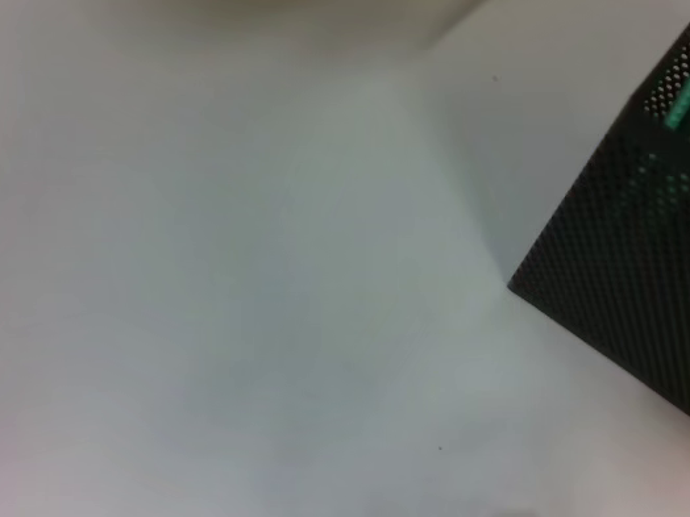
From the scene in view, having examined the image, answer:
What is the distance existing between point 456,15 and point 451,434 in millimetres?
139

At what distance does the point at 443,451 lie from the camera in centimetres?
22.5

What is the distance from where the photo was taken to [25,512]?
8.70 inches

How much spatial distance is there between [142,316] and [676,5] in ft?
0.66

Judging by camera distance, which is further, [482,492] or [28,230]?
[28,230]

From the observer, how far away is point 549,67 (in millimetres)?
264

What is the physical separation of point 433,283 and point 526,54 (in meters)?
0.09

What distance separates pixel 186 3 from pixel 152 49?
20 millimetres

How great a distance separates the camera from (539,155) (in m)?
0.25

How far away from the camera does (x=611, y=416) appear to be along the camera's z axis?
228mm

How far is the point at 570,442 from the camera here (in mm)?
226

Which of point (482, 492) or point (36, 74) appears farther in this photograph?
point (36, 74)

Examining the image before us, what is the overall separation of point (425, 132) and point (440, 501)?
115 millimetres

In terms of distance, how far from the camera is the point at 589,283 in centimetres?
20.2

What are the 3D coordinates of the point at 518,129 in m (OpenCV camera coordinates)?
(0.056, -0.041, 0.257)

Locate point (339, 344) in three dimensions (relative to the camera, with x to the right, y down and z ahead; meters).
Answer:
(-0.002, 0.025, 0.235)

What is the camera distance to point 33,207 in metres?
0.25

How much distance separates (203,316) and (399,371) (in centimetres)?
6.1

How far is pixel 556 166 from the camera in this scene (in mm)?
253

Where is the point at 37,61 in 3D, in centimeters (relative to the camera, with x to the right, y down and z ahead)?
(-10.0, -6.4, 26.6)

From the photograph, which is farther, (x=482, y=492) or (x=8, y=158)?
(x=8, y=158)
